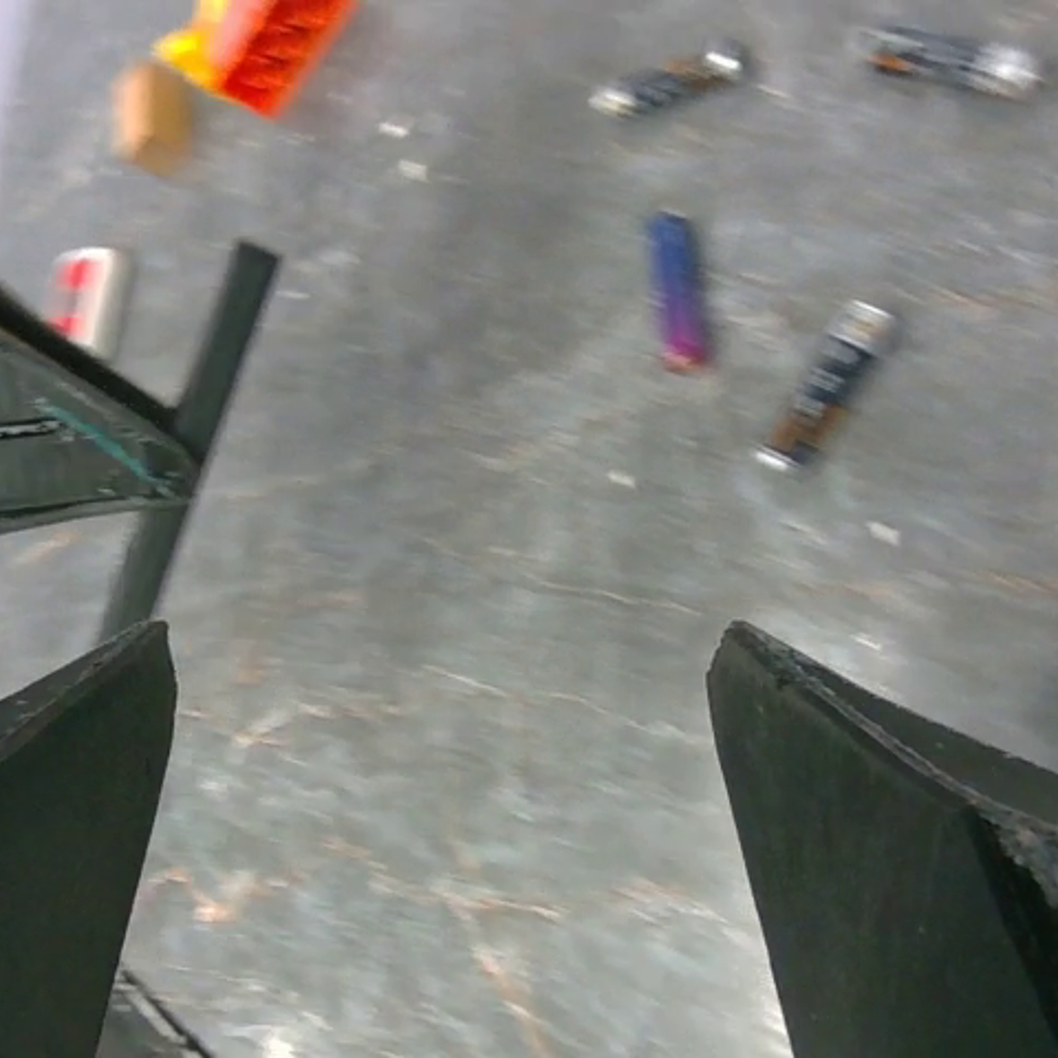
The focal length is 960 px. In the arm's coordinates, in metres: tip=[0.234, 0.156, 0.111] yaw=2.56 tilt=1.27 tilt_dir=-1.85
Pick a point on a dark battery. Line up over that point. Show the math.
Dark battery: pixel (862, 331)
Where the gripper would land: (755, 686)
Gap right in the picture ≈ 0.037 m
Gap up in the picture ≈ 0.075 m
Picture right, in the arm's axes = (cos(yaw), sin(yaw)) = (cos(2.56), sin(2.56)) = (-0.836, 0.549)
Picture up, in the arm's axes = (-sin(yaw), cos(yaw)) = (-0.549, -0.836)
Move = gap right × picture right + gap up × picture up = 0.037 × (-0.836, 0.549) + 0.075 × (-0.549, -0.836) = (-0.072, -0.042) m
Goal = tip + move = (0.234, 0.156) + (-0.072, -0.042) = (0.162, 0.114) m
Length of the move = √((-0.072)² + (-0.042)²) = 0.083 m
Lined up before the move (within 0.02 m)? 0.083 ≥ 0.02, so no
